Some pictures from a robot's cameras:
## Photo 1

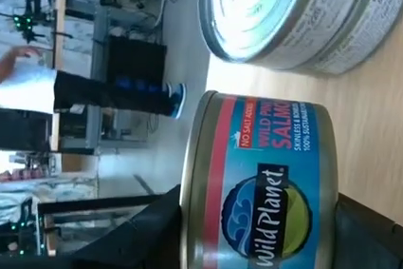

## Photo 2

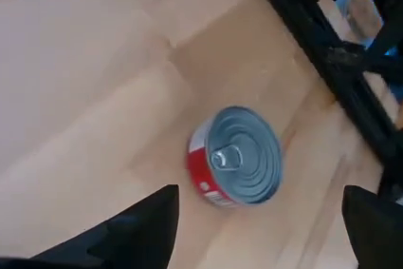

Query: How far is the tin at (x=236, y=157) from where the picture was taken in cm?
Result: approx. 25.8 centimetres
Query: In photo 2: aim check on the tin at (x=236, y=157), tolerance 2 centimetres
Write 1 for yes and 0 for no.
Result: 0
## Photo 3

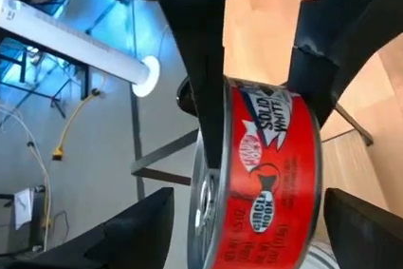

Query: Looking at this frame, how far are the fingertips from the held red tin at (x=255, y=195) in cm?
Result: approx. 1.1 centimetres
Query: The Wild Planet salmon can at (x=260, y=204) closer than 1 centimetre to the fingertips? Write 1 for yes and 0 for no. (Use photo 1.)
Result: 0
